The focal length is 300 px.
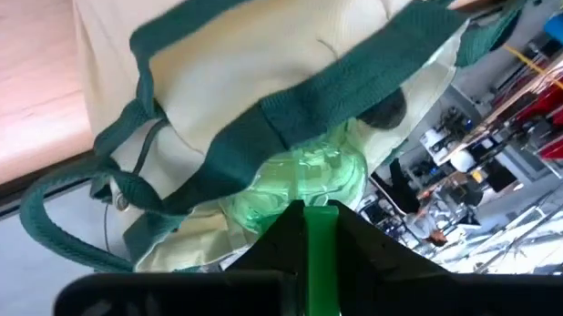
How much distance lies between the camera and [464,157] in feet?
14.948

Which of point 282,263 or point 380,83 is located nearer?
point 282,263

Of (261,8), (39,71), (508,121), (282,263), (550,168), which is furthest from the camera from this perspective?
(550,168)

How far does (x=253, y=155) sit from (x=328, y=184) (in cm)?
5.8

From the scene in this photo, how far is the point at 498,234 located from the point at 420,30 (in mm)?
5536

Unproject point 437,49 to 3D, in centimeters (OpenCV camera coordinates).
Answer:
(5.5, -3.8, 10.3)

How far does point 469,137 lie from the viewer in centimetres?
236.9

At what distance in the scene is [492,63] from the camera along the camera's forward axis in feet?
11.239

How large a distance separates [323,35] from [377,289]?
3.04 inches

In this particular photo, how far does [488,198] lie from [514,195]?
0.327 metres

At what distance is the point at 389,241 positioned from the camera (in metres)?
0.071

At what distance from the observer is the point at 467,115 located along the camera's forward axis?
252.0 centimetres

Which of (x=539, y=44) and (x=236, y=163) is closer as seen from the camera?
(x=236, y=163)

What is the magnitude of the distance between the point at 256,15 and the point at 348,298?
8.8 centimetres

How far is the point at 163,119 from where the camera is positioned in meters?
0.099

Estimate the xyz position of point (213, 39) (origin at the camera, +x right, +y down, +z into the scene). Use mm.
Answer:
(-21, -37, 93)

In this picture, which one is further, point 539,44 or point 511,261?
point 511,261

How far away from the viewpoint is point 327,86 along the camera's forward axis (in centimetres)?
9.9

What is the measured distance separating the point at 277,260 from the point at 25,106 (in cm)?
22.3

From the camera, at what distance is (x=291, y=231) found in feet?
0.253

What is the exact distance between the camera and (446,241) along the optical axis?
4759 millimetres

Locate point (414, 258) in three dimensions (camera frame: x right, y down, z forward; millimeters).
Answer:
(29, 22, 63)

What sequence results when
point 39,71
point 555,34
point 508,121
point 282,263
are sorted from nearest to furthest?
point 282,263 < point 39,71 < point 508,121 < point 555,34
